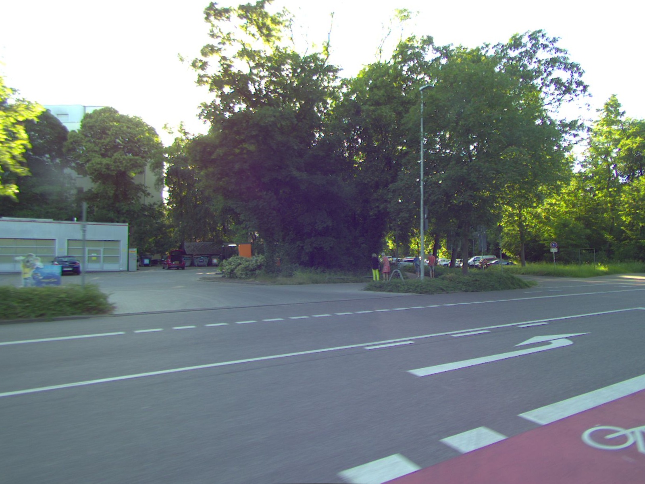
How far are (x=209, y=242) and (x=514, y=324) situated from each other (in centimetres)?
5497

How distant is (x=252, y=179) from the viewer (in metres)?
22.9

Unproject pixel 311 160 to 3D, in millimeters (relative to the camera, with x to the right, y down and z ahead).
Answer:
(-640, -4477, 22831)

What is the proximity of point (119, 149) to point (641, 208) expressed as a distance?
61.6m

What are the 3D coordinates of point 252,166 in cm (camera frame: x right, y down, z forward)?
(-383, -397, 2177)

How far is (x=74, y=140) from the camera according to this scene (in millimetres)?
46613

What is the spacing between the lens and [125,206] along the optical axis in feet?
166

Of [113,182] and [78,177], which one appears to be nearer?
[113,182]

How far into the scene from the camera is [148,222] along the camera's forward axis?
50.9 m

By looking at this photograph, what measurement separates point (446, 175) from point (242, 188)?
11.8m

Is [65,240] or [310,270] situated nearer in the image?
[310,270]

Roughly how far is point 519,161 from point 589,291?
18.0 ft

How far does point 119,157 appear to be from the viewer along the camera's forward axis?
45.9m

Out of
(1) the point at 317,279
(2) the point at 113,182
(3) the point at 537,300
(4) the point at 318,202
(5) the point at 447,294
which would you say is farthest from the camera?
(2) the point at 113,182

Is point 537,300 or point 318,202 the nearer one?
point 537,300

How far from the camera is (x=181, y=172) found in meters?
49.5

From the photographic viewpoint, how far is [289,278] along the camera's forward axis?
2010cm

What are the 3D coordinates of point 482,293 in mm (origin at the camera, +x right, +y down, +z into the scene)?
(6059, 1853, 15003)

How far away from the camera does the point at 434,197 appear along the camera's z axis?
17.0 metres

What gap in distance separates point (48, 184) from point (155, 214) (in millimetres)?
12155

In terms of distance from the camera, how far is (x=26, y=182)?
153 ft

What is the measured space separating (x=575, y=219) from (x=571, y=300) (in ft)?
167

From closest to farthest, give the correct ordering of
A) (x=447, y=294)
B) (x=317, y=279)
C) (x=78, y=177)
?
(x=447, y=294) < (x=317, y=279) < (x=78, y=177)
